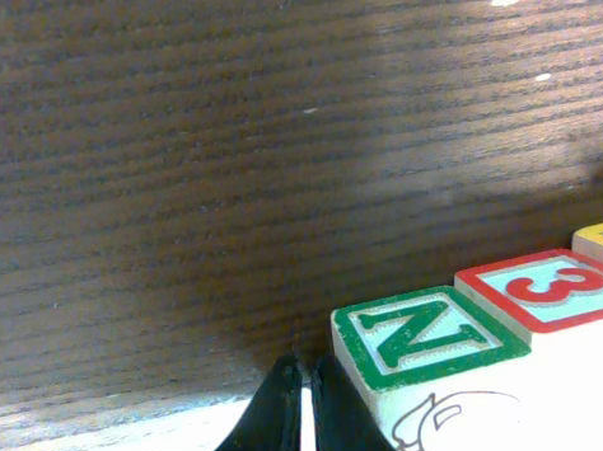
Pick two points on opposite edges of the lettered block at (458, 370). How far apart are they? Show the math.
Physical size: about 3.1 cm
Edge pixels: (347, 370), (524, 370)
Apparent size = 524 - 347 = 177 px
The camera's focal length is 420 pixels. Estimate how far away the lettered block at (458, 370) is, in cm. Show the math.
Depth = focal length * physical size / apparent size = 420 * 3.1 / 177 = 7.4 cm
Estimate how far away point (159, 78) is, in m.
0.075
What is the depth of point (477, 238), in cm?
9.5
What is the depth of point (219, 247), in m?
0.085
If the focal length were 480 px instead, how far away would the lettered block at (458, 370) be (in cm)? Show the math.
Depth = focal length * physical size / apparent size = 480 * 3.1 / 177 = 8.4 cm
